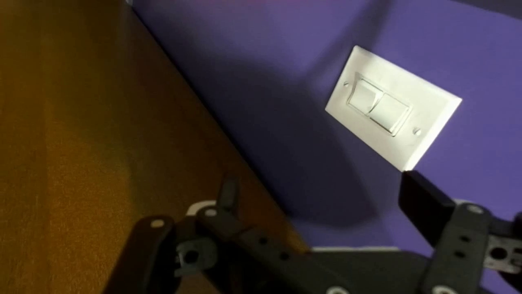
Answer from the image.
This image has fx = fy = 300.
The white switch plate at pixel [434, 103] is approximately 7.9 cm in width.
Seen from the camera, the white switch plate at pixel [434, 103] lies at a depth of 25.5 cm.
